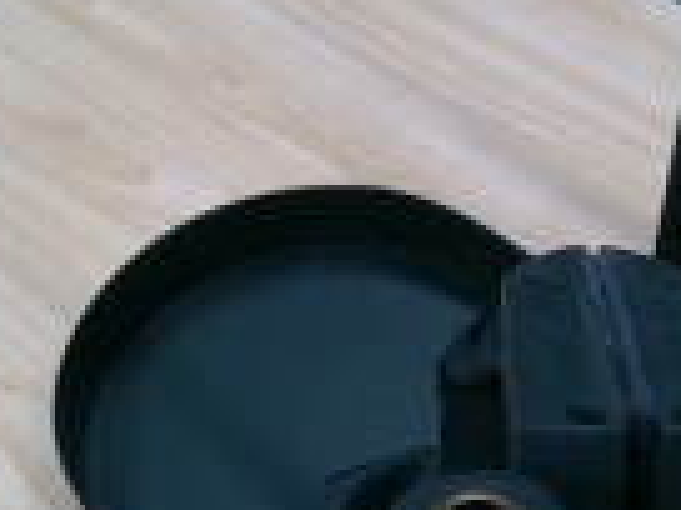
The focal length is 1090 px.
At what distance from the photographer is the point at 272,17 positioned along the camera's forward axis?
1.659 ft

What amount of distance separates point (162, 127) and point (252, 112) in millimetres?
36

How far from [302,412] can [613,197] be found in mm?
149

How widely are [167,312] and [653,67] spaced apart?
0.763 ft

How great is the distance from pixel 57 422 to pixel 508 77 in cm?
24.2

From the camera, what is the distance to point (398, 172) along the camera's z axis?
0.427 m

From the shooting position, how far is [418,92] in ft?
1.511

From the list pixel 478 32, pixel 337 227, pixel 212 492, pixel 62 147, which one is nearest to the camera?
pixel 212 492

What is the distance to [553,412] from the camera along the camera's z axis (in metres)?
0.081

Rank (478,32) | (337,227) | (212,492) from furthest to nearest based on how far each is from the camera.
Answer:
(478,32) > (337,227) > (212,492)

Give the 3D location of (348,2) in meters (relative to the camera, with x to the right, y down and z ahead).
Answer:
(0.006, -0.116, 0.510)

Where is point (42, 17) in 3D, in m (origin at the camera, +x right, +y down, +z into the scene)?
(-0.130, -0.106, 0.516)

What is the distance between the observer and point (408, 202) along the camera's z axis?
372 mm

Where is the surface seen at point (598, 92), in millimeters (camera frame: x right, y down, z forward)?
(110, -69, 452)

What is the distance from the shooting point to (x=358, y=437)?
0.339 metres

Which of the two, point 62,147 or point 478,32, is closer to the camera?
point 62,147

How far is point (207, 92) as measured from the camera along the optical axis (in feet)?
1.542

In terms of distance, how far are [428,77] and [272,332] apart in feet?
0.498

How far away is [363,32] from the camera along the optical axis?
19.41 inches

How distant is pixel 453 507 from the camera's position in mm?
73

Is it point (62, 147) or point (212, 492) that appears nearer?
point (212, 492)

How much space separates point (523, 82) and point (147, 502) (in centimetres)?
23.8
